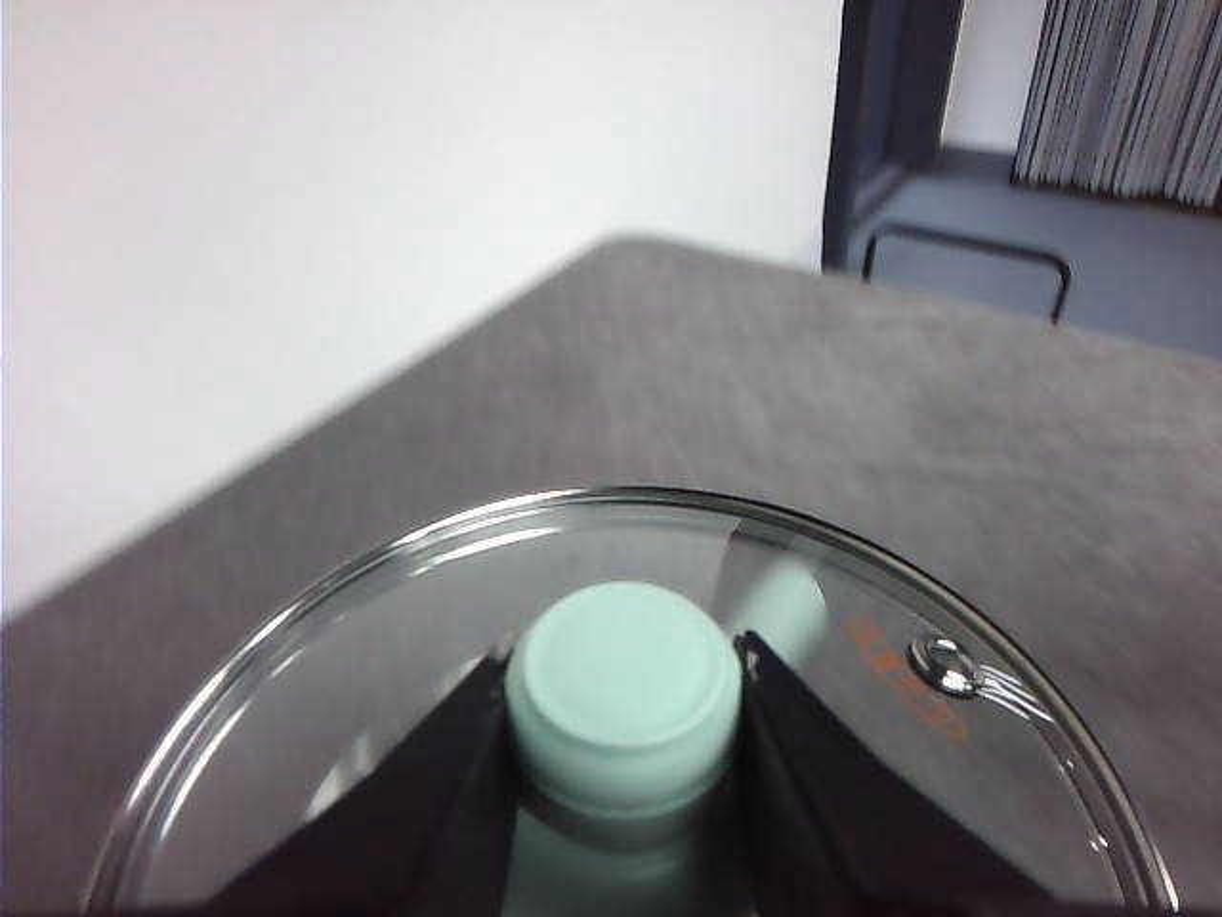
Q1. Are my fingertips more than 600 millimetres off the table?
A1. No

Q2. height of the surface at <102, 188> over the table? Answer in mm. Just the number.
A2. 200

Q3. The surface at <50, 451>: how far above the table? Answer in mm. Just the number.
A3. 76

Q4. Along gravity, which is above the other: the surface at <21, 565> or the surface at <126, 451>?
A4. surface at <126, 451>

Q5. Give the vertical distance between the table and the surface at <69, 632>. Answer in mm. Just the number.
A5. 0

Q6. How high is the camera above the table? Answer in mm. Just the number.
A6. 370

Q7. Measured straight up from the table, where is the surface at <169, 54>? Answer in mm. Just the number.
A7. 255

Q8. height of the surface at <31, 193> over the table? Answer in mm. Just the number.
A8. 209

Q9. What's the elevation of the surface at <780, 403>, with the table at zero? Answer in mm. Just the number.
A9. 0

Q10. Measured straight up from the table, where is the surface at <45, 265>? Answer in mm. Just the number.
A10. 173

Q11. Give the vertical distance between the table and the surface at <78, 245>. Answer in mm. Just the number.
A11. 176

